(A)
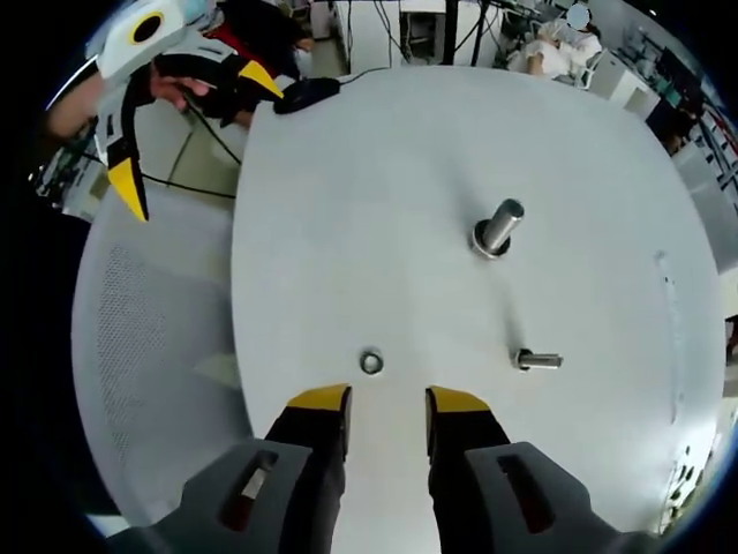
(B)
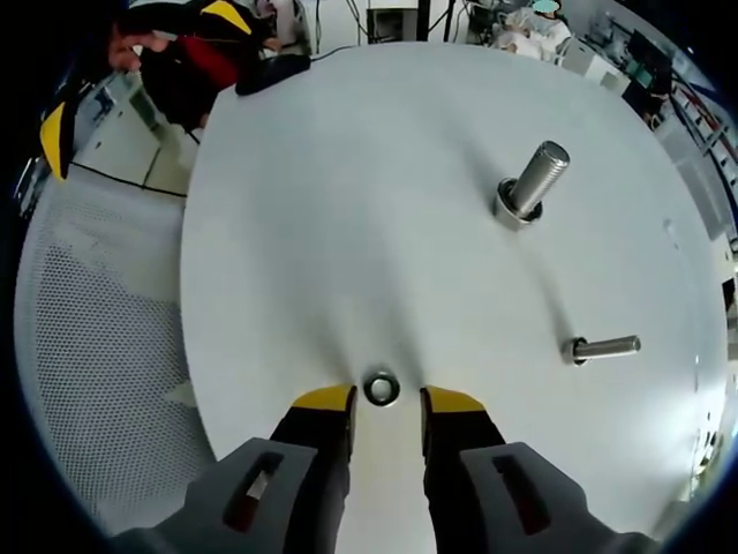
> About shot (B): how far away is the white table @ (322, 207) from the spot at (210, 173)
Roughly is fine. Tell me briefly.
About 13 centimeters apart.
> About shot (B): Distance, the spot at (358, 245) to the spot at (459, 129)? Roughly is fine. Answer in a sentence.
The distance is about 14 centimeters.
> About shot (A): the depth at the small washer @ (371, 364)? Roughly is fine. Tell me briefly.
19 centimeters or so.
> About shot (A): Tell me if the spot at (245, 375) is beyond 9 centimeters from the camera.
yes
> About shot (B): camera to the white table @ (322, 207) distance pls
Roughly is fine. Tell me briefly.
Depth: 16 centimeters.
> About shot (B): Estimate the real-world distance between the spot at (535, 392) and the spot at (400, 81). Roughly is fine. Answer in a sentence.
I get 32 centimeters.
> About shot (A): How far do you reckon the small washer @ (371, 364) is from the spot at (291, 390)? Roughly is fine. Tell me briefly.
8 centimeters or so.
